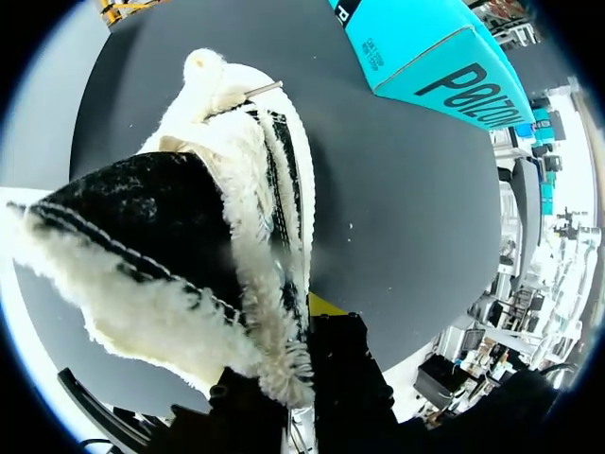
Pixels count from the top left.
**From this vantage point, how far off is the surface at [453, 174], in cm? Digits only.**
24.0

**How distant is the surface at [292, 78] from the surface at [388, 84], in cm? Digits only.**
10.6

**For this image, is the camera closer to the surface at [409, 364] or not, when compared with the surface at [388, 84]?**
no

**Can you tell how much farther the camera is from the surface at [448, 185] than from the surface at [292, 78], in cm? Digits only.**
7.1

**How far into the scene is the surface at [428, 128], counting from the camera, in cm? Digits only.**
22.0

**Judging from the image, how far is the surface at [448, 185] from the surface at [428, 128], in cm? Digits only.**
9.0

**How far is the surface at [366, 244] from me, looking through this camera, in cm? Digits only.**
19.9

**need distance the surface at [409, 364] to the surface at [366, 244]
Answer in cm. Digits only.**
189.9

